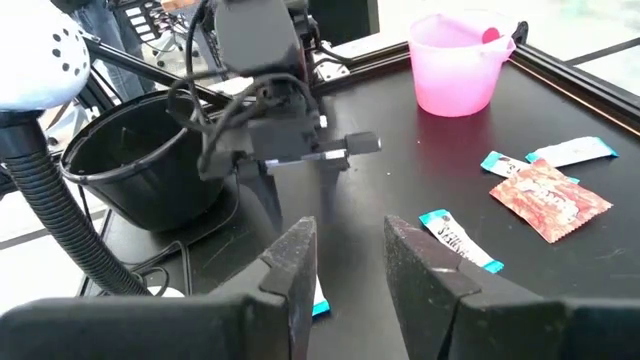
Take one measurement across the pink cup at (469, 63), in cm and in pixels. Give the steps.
Real size: about 11.7 cm
Edge pixels: (412, 63), (501, 63)
Size in pixels = 501 - 412 = 89 px
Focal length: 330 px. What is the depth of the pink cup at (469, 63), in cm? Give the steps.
Depth = focal length * real size / size in pixels = 330 * 11.7 / 89 = 43.4 cm
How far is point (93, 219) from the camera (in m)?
0.51
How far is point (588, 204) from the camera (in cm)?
33.3
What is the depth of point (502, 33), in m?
0.46
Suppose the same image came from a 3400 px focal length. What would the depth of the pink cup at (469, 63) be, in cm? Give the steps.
Depth = focal length * real size / size in pixels = 3400 * 11.7 / 89 = 447.0 cm
